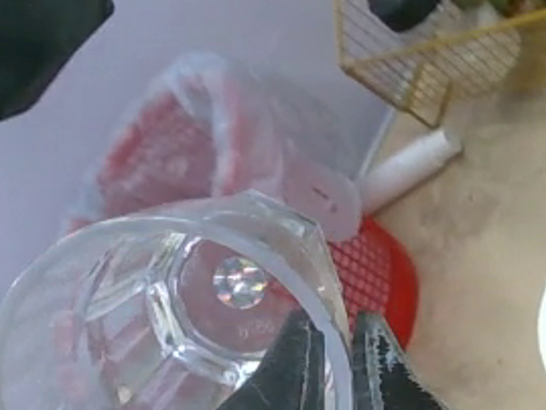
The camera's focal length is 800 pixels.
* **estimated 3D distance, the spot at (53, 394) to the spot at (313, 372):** 0.079 meters
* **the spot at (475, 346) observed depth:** 0.575 meters
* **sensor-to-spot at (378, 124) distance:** 0.829 meters
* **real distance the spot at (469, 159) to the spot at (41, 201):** 0.365 meters
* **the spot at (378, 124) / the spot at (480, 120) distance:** 0.167 meters
